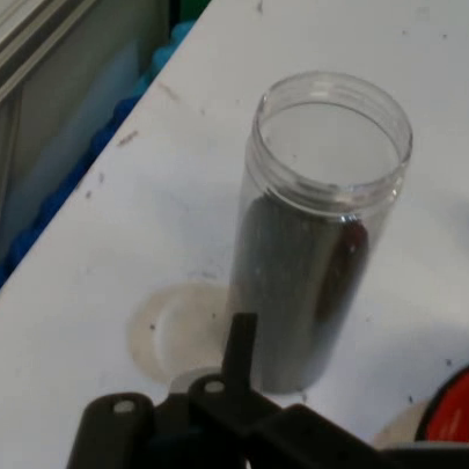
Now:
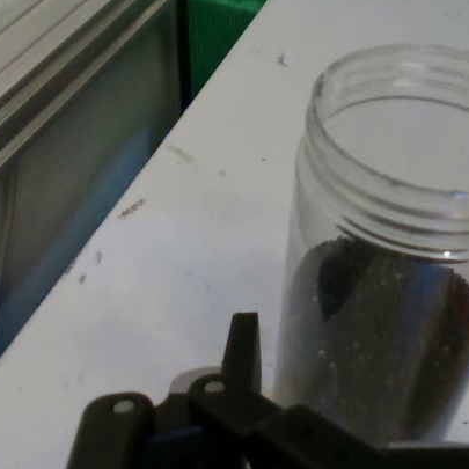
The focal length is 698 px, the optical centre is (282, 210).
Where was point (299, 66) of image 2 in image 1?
[273, 15]
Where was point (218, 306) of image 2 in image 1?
[195, 224]
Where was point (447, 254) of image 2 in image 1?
[336, 214]
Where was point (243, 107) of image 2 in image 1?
[223, 52]
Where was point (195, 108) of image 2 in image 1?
[182, 50]
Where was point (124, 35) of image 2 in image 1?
out of view
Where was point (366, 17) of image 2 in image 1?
out of view
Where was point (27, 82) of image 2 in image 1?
[37, 15]
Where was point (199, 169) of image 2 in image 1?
[183, 107]
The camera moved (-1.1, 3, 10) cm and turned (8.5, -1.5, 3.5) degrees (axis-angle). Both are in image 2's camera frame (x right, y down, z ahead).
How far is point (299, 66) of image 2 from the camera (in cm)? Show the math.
Match in image 1: (273, 15)
Lens distortion: small
Corrected for the turn = (273, 15) rotated by (-8.5, 1.5, -3.5) degrees = (283, 123)
Disparity in y = 123 - 66 = 57 px
Pixels from centre = 123 - 210 = -87 px
Depth = (focal length × move down - pixels from centre × move ahead) / disparity = (698 × 3 - (-87) × 10) / 57 = (2094 - (-870)) / 57 = 2964 / 57 = 52.0 cm
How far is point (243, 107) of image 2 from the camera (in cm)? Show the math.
Match in image 1: (223, 52)
Lens distortion: small
Corrected for the turn = (223, 52) rotated by (-8.5, 1.5, -3.5) degrees = (236, 161)
Disparity in y = 161 - 107 = 54 px
Pixels from centre = 161 - 210 = -49 px
Depth = (focal length × move down - pixels from centre × move ahead) / disparity = (698 × 3 - (-49) × 10) / 54 = (2094 - (-490)) / 54 = 2584 / 54 = 47.9 cm
